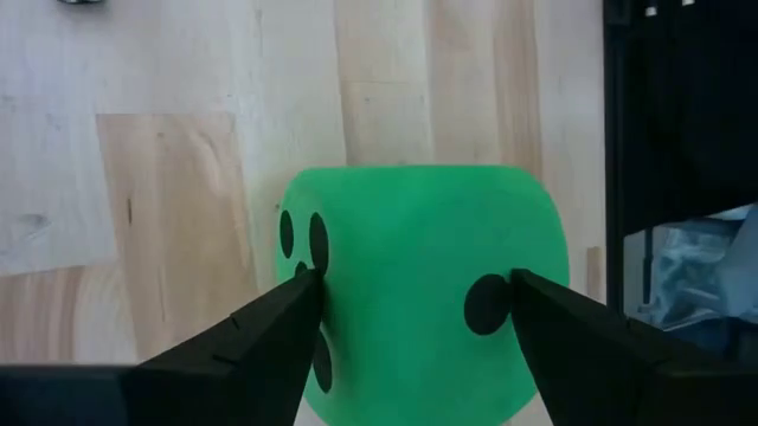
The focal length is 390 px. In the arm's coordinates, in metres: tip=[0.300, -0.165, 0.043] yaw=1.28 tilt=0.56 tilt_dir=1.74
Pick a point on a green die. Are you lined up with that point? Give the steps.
Green die: at (411, 231)
Spot straight below the gripper: (418, 283)
Gap right in the image ≈ -0.014 m
Gap up in the image ≈ 0.018 m
Image right, in the arm's axes = (cos(yaw), sin(yaw)) = (cos(1.28), sin(1.28)) = (0.287, 0.958)
Image up, in the arm's axes = (-sin(yaw), cos(yaw)) = (-0.958, 0.287)
Move = gap right · image right + gap up · image up = -0.014 · (0.287, 0.958) + 0.018 · (-0.958, 0.287) = (-0.021, -0.008) m
Goal = tip + move = (0.300, -0.165) + (-0.021, -0.008) = (0.279, -0.173) m
Distance to move = √((-0.021)² + (-0.008)²) = 0.022 m
Lined up (within 0.02 m)? 0.022 ≥ 0.02, so no
